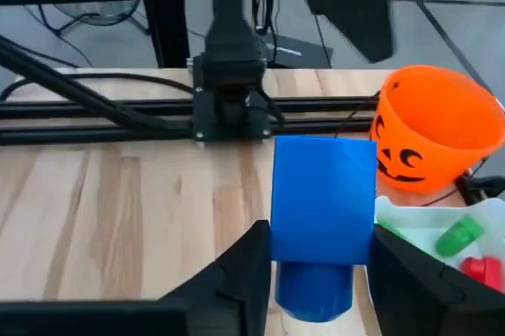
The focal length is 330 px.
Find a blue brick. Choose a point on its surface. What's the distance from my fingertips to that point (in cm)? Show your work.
Where the fingertips would meet: pixel (320, 236), depth ~ 10.9 cm
Blue brick: pixel (322, 208), depth ~ 9.7 cm
Forward = object depth - fingertip depth = 9.7 - 10.9 = -1.2 cm
Right of the fingertips ~ 0.0 cm
Down from the fingertips ~ -1.0 cm
Distance = sqrt(forward**2 + right**2 + down**2) = sqrt((-1.2)**2 + 0.0**2 + (-1.0)**2) = 1.6 cm
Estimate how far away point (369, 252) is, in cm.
9.5
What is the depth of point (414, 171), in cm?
45.9
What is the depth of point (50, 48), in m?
1.868
